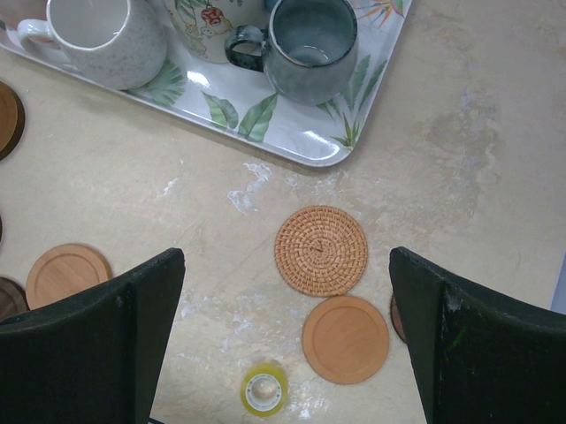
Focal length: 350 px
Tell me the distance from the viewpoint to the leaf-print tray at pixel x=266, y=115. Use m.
0.390 m.

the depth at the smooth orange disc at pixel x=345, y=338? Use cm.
36.2 cm.

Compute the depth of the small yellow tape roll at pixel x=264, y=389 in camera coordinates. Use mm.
355 mm.

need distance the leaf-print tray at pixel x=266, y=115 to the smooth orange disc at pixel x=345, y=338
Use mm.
257 mm.

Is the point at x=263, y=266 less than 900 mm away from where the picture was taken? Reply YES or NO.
YES.

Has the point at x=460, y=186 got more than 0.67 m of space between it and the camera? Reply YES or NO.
NO.

